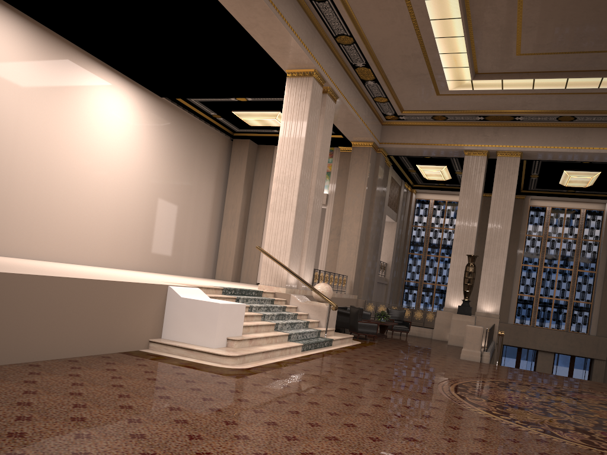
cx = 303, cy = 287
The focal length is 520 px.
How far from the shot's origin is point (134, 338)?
290 inches

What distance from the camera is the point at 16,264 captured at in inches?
316

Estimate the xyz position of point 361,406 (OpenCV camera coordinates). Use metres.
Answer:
(0.64, 1.31, 5.76)

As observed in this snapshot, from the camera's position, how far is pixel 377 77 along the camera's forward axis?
47.7 feet

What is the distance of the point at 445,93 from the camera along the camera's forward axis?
15242 mm

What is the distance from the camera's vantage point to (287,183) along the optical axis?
1260 cm

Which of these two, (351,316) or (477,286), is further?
(477,286)

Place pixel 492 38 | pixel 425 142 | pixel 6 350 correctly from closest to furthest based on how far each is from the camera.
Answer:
pixel 6 350 → pixel 492 38 → pixel 425 142

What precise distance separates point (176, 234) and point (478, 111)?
10482 millimetres

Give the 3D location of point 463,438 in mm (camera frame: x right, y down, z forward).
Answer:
(1510, 1430, 4935)

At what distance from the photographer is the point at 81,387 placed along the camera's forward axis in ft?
16.2

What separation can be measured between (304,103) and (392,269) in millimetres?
12016

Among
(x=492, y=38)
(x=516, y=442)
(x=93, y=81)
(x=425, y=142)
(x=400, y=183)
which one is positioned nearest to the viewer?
(x=516, y=442)

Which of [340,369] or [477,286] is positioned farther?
[477,286]

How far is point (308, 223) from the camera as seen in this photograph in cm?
1349

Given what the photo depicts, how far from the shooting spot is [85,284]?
20.9 ft

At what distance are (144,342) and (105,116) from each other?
896 centimetres

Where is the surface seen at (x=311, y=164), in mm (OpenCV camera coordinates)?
(200, -3063, 13058)

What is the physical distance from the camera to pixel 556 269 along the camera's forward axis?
2287 cm

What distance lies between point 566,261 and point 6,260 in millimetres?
21454

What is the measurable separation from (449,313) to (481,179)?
177 inches

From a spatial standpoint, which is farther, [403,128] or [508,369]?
[403,128]

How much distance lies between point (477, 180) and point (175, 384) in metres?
14.3
